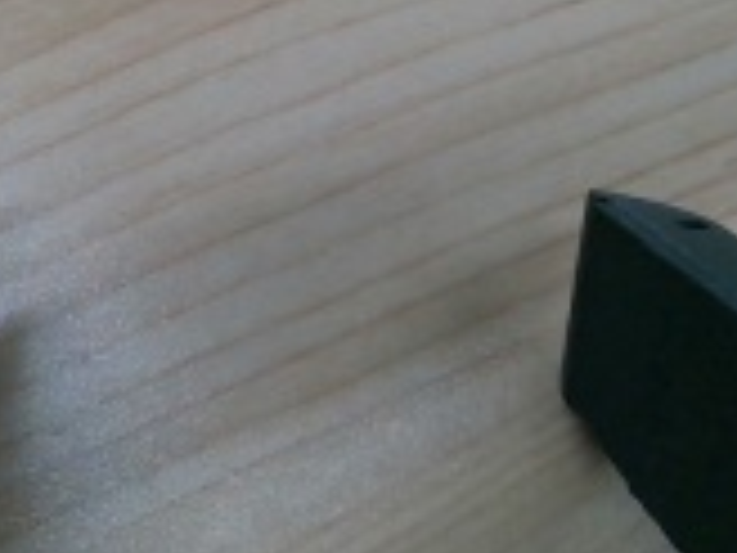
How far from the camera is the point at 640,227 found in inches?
3.44

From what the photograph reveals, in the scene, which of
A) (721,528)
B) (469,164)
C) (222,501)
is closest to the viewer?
(721,528)

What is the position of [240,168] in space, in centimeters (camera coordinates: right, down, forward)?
(-1.6, -1.3, 11.9)

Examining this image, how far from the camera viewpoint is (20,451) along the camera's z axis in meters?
0.10

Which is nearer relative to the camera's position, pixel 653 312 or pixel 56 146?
pixel 653 312

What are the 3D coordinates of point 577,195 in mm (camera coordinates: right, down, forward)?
(25, -10, 125)

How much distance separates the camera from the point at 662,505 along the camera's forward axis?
0.08 meters

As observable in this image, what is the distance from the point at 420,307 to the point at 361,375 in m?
0.01

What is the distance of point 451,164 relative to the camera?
0.407 feet

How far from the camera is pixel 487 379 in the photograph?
11.3 cm

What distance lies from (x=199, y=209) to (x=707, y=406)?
0.203 ft

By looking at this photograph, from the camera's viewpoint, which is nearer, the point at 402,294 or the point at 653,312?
the point at 653,312

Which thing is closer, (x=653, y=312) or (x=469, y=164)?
(x=653, y=312)

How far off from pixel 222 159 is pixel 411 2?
37 mm

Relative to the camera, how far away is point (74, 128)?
0.12 meters

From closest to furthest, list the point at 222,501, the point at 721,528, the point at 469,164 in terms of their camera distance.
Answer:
the point at 721,528, the point at 222,501, the point at 469,164

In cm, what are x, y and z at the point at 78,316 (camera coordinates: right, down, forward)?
(-3.3, 0.5, 10.7)

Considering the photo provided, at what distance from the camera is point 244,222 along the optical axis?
0.381ft

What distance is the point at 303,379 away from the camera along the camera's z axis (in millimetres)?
109

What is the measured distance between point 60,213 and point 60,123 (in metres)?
0.01

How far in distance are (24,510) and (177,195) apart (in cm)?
4.0

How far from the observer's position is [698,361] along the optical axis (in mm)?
77

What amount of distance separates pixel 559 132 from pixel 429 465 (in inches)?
1.85
